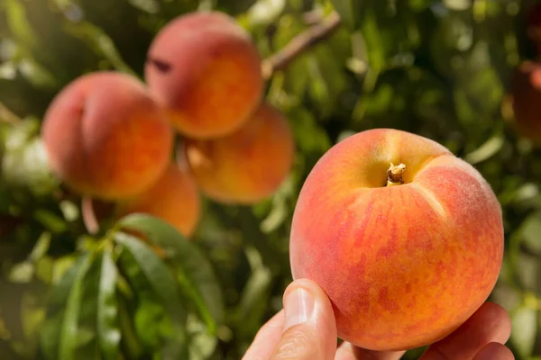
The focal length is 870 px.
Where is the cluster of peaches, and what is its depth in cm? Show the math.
Position in the image: (166, 111)
Opposite edges: (49, 157), (269, 103)
Size in pixels = √((269 − 49)² + (157 − 103)²) = 227 px
Actual size ≈ 12.7 cm
Distance from the camera = focal length × actual size / size in pixels = 870 × 12.7 / 227 = 48.7 cm
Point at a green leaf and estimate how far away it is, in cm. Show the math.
Position in the image: (186, 265)
Opposite edges: (142, 214), (223, 320)
Size in pixels = √((223 − 142)² + (320 − 214)²) = 133 px
Actual size ≈ 6.4 cm
Distance from the camera = focal length × actual size / size in pixels = 870 × 6.4 / 133 = 41.9 cm
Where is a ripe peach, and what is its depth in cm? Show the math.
Position in the image: (398, 238)
Opposite edges: (347, 138), (444, 336)
Size in pixels = √((444 − 347)² + (336 − 138)²) = 220 px
Actual size ≈ 8.1 cm
Distance from the camera = focal length × actual size / size in pixels = 870 × 8.1 / 220 = 32.0 cm
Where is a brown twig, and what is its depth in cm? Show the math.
Position in the image: (300, 45)
Opposite edges: (261, 72), (339, 16)
Size in pixels = √((339 − 261)² + (72 − 16)²) = 96 px
Actual size ≈ 5.8 cm
Distance from the camera = focal length × actual size / size in pixels = 870 × 5.8 / 96 = 52.6 cm
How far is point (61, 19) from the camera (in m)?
0.52
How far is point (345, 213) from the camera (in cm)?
31.9
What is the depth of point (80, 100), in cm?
46.5
